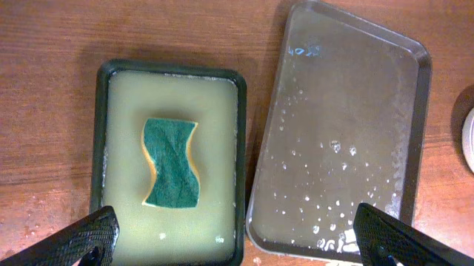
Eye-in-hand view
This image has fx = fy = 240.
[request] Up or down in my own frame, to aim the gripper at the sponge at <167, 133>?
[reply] down
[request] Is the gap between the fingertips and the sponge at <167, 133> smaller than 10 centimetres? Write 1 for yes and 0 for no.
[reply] 0
